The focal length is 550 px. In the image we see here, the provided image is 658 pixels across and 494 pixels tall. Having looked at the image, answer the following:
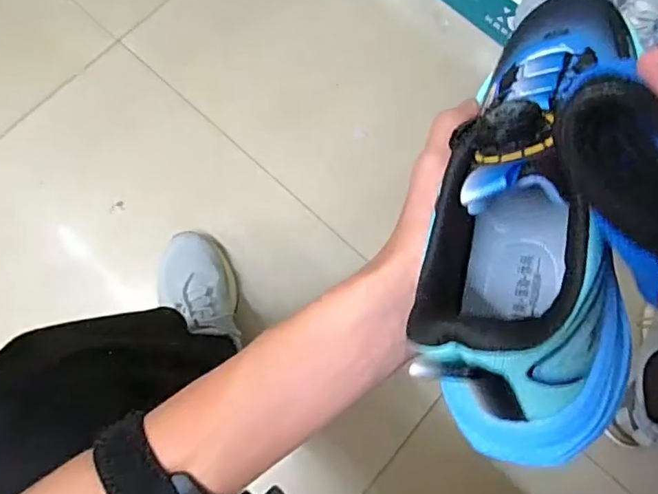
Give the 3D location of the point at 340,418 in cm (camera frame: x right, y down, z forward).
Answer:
(2.1, 24.4, 82.3)

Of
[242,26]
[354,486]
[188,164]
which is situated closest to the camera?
[354,486]

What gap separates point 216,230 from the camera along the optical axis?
90.1 centimetres

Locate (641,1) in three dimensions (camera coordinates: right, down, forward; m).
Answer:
(0.443, -0.348, 0.699)

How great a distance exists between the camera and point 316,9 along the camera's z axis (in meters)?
1.029

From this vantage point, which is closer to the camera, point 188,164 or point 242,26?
point 188,164

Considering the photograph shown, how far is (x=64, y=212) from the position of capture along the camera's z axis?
0.927 metres

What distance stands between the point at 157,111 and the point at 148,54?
0.119 m

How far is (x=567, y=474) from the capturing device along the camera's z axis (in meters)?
0.798

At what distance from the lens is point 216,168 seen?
0.920 meters

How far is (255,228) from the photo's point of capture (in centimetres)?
89.5

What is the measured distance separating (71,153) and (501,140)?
0.900 metres

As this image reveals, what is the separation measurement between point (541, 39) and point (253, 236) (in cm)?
66.9

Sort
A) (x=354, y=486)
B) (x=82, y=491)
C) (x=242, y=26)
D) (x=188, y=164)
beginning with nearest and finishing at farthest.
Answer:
1. (x=82, y=491)
2. (x=354, y=486)
3. (x=188, y=164)
4. (x=242, y=26)

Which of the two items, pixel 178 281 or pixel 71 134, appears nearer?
pixel 178 281

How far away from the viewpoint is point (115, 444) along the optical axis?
258mm

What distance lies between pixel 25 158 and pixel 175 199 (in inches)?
10.10

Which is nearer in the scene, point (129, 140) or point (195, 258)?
point (195, 258)

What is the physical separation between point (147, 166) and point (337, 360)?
0.770 m

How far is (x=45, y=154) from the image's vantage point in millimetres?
953

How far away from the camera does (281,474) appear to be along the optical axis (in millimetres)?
788

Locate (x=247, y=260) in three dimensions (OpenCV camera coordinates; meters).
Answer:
(-0.125, 0.017, 0.891)
